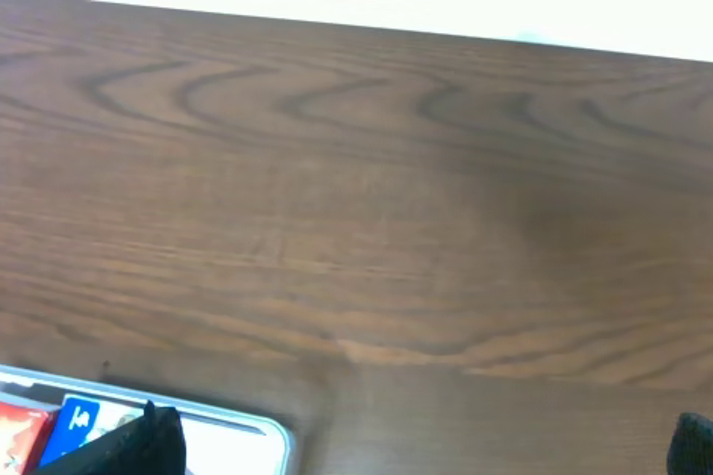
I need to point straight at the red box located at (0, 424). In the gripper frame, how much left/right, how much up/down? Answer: left: 30.8 cm and down: 17.6 cm
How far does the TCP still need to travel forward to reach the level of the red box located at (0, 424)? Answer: approximately 19.9 cm
